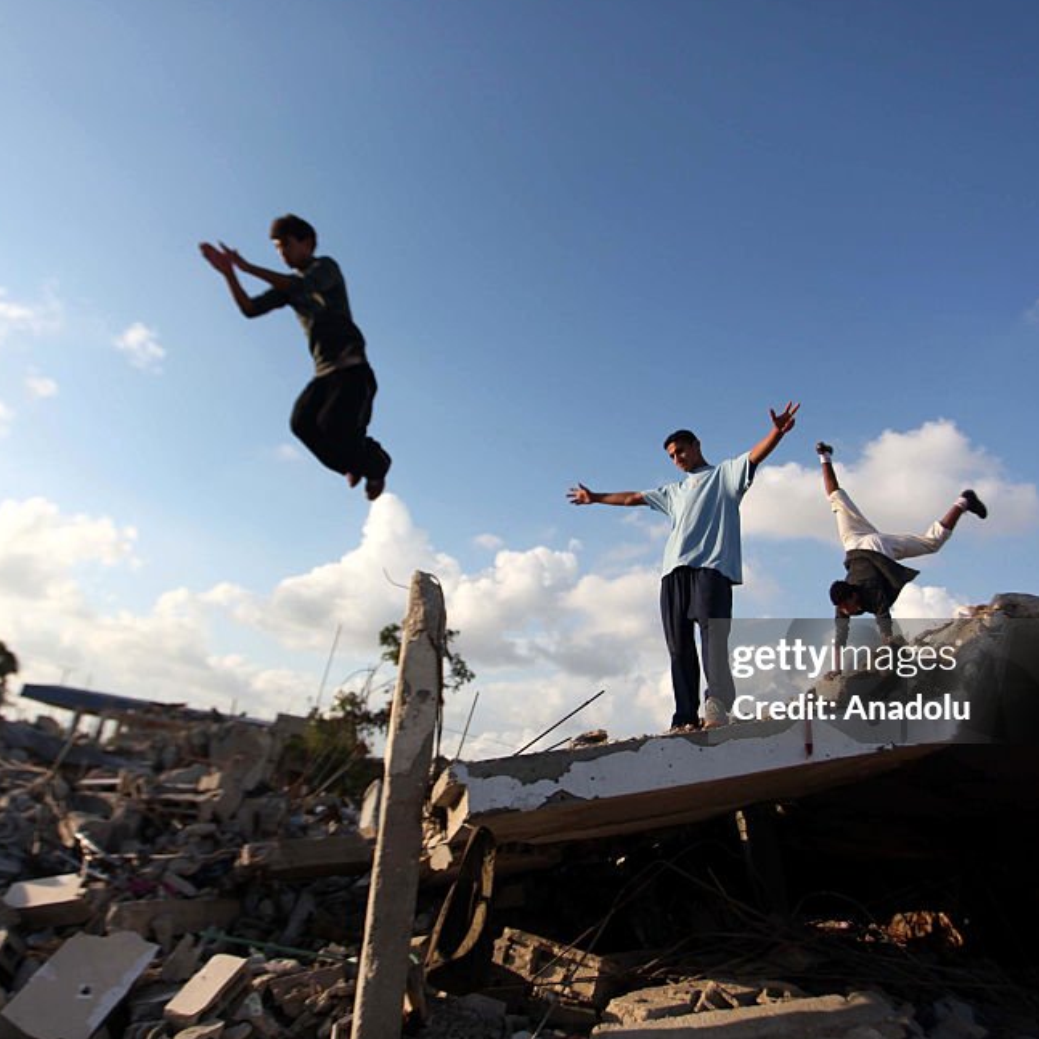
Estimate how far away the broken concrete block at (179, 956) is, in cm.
627.7
